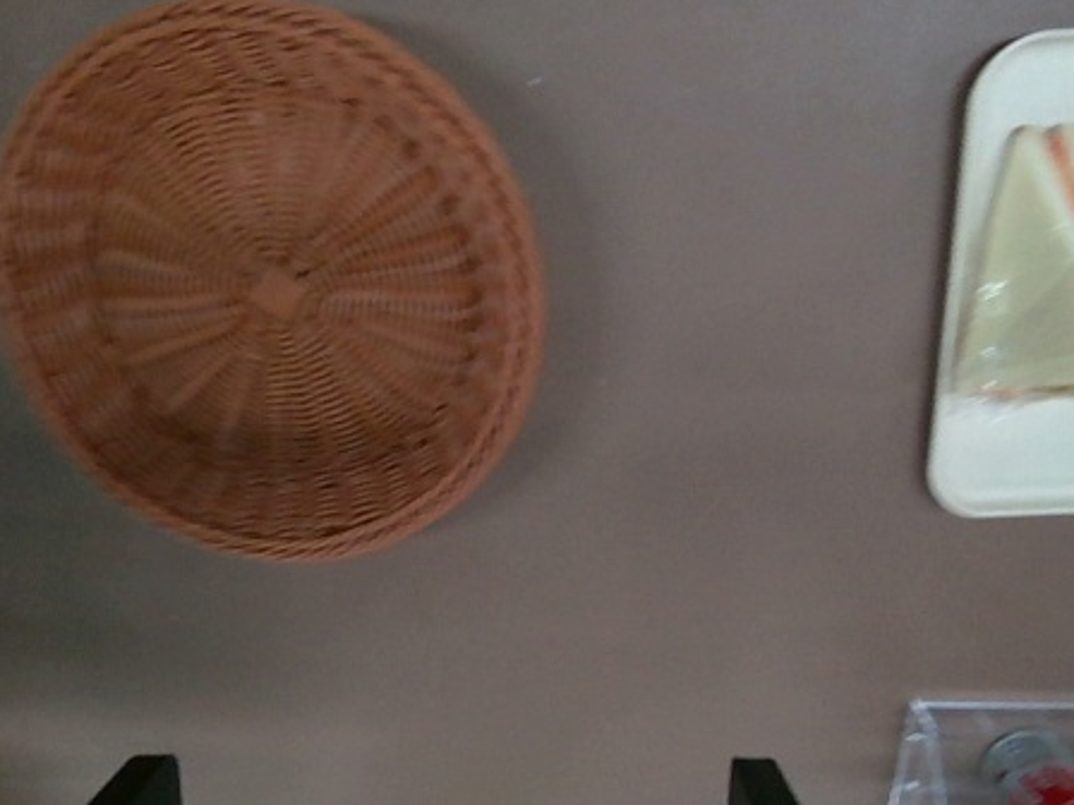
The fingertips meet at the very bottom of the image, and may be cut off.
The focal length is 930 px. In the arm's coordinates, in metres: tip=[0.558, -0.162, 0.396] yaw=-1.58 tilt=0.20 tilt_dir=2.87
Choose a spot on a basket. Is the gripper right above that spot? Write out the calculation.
Basket: at (262, 245)
Where the gripper would land: (537, 345)
Offset right in the image ≈ -0.151 m
Offset up in the image ≈ 0.046 m
Image right, in the arm's axes = (cos(yaw), sin(yaw)) = (cos(-1.58), sin(-1.58)) = (-0.009, -1.000)
Image up, in the arm's axes = (-sin(yaw), cos(yaw)) = (1.000, -0.009)
Move = offset right × image right + offset up × image up = -0.151 × (-0.009, -1.000) + 0.046 × (1.000, -0.009) = (0.047, 0.151) m
Goal = tip + move = (0.558, -0.162) + (0.047, 0.151) = (0.605, -0.011) m
Distance to move = √(0.047² + 0.151²) = 0.158 m
Lined up (within 0.02 m)? 0.158 ≥ 0.02, so no
